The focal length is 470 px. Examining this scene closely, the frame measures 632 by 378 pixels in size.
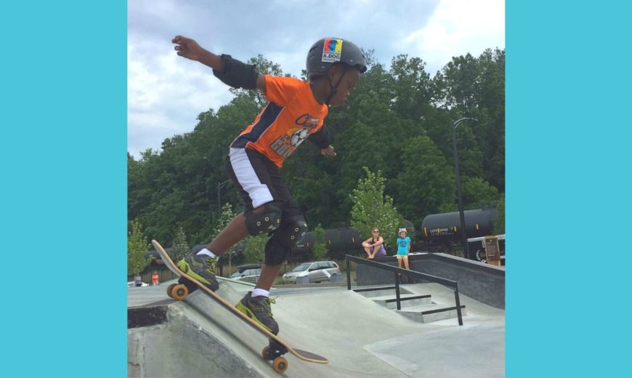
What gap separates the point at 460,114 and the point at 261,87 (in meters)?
48.9

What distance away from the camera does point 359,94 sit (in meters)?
48.7

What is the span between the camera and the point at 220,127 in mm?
47625

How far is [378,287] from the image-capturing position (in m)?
9.16

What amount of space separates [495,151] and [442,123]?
6.09 metres

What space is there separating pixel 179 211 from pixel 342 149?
57.2 feet

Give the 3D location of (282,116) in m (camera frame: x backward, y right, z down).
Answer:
(-3.41, -0.24, -0.52)

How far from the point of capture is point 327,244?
110 feet

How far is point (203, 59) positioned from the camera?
3.06 metres

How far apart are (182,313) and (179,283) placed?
0.40 meters

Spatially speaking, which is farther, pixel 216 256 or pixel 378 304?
pixel 378 304

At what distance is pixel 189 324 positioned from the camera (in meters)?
2.76

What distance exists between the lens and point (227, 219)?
31.6 metres

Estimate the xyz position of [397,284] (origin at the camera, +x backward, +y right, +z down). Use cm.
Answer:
(-781, 136, 159)

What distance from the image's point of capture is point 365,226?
27.5 metres

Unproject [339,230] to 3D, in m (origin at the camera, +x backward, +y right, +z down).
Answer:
(-34.00, 1.71, 2.97)

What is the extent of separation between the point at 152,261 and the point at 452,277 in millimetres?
25091

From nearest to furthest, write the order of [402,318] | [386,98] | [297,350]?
[297,350], [402,318], [386,98]

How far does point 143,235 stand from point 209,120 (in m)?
15.2

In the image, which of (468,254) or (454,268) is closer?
(454,268)

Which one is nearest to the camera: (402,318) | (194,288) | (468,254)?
(194,288)

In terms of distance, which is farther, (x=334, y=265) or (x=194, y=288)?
(x=334, y=265)

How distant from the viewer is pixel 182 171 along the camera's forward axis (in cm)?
4900
